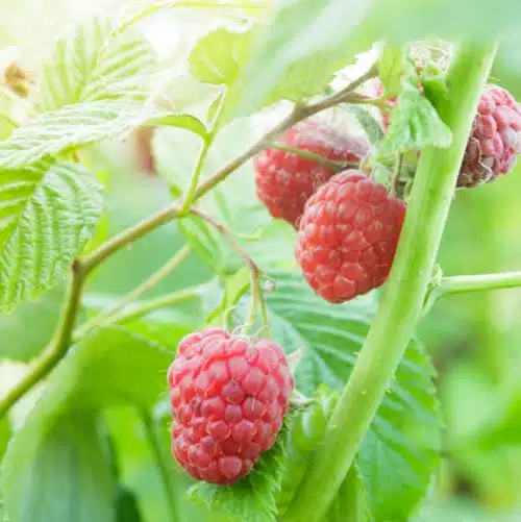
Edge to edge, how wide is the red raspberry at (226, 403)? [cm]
Approximately 1.7 cm.
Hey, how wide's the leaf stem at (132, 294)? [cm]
I'd say 0.2 cm.
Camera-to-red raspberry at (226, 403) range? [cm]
About 20.8 cm from the camera.
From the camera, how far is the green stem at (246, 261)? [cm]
Close to 22.4 cm.
